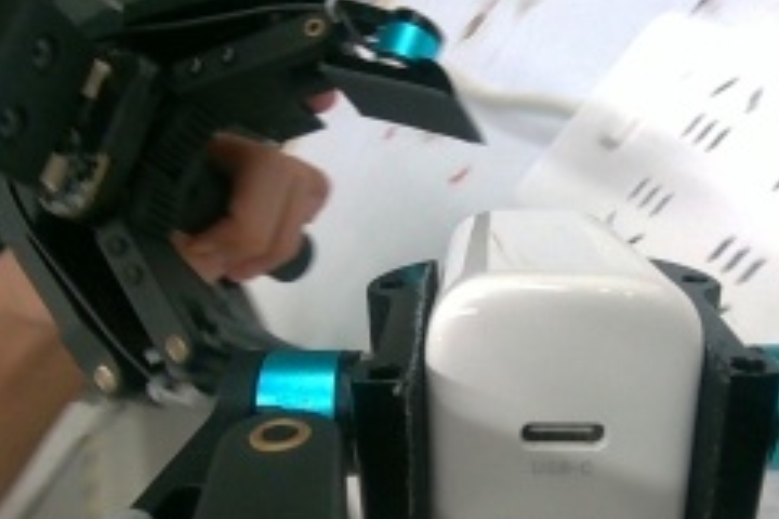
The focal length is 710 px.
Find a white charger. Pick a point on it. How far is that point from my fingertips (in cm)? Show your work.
Where the fingertips would meet: at (535, 400), depth ~ 11.2 cm
White charger: at (563, 325), depth ~ 8.4 cm
Ahead = object depth - fingertip depth = 8.4 - 11.2 = -2.8 cm
Right of the fingertips ~ 0.1 cm
Down from the fingertips ~ -1.0 cm
Total distance = sqrt(ahead**2 + right**2 + down**2) = sqrt((-2.8)**2 + 0.1**2 + (-1.0)**2) = 3.0 cm
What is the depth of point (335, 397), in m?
0.090
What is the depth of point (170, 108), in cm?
19.1
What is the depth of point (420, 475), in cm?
9.0
